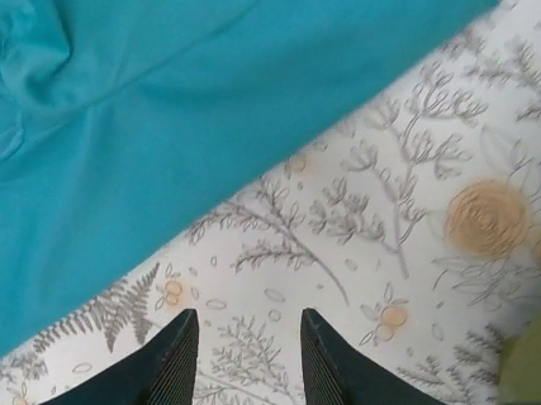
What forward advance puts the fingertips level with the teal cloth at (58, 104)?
About 5.2 inches.
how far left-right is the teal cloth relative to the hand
Left 3.7 inches.
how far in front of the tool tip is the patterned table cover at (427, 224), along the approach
About 3.5 inches.
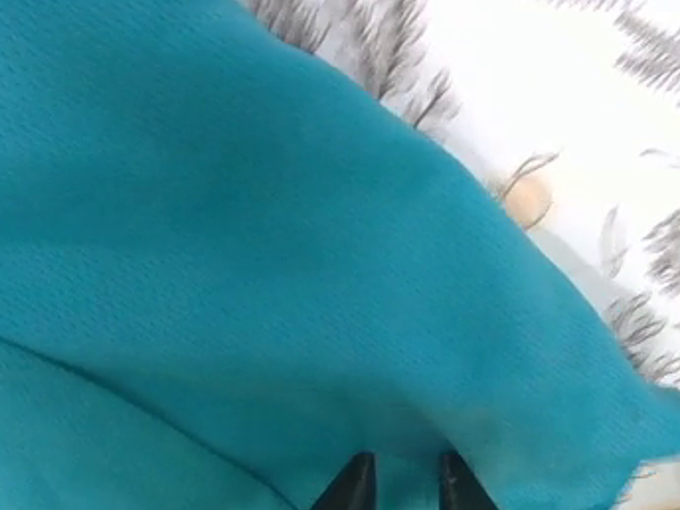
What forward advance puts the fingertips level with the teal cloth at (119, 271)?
About 0.5 inches.
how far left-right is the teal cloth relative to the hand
Left 1.8 inches.
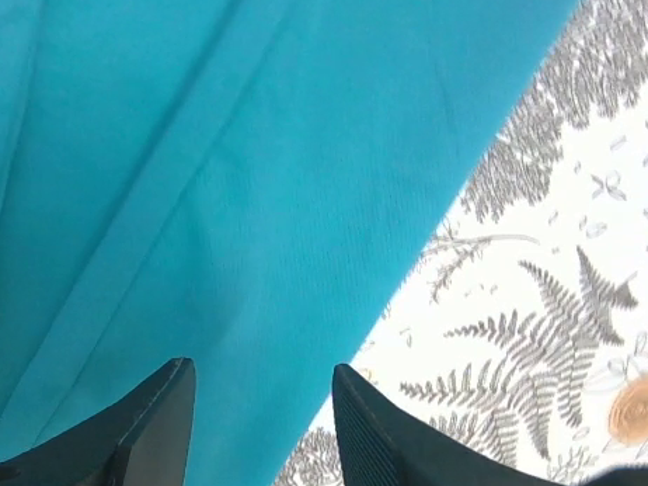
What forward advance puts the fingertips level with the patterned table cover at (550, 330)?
About 2.7 inches.
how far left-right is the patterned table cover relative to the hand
Right 5.1 inches.
